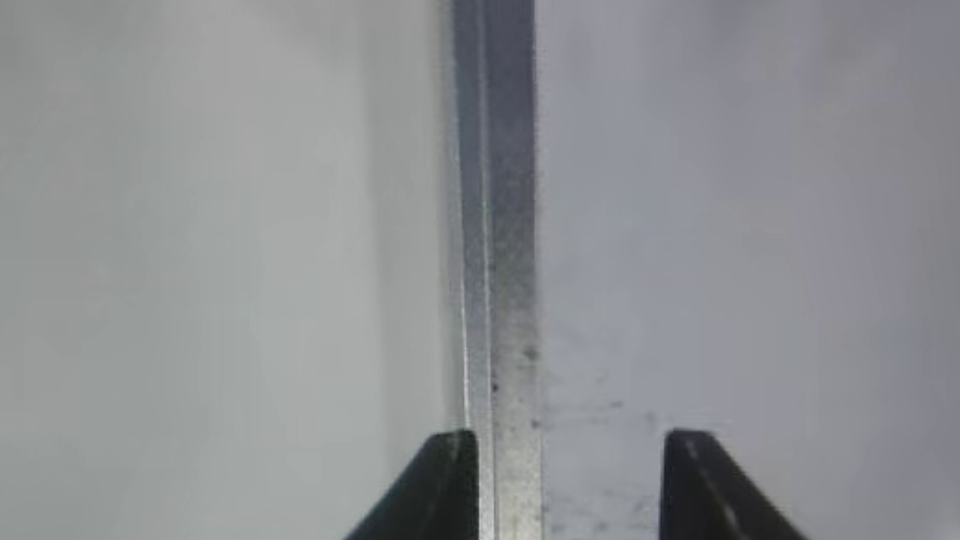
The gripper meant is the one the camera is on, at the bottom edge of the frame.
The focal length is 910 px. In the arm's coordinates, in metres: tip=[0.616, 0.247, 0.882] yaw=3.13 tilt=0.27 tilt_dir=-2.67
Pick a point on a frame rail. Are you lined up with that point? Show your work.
Frame rail: at (494, 215)
Spot straight below the gripper: (481, 335)
Error right in the picture: about 0.003 m
Error up in the picture: about 0.026 m
Picture right, in the arm's axes = (cos(yaw), sin(yaw)) = (cos(3.13), sin(3.13)) = (-1.000, 0.012)
Picture up, in the arm's axes = (-sin(yaw), cos(yaw)) = (-0.012, -1.000)
Move = error right * picture right + error up * picture up = 0.003 * (-1.000, 0.012) + 0.026 * (-0.012, -1.000) = (-0.003, -0.026) m
Goal = tip + move = (0.616, 0.247) + (-0.003, -0.026) = (0.613, 0.221) m
Distance to move = sqrt((-0.003)^2 + (-0.026)^2) = 0.026 m
Lined up (within 0.02 m)? 0.026 >= 0.02, so no
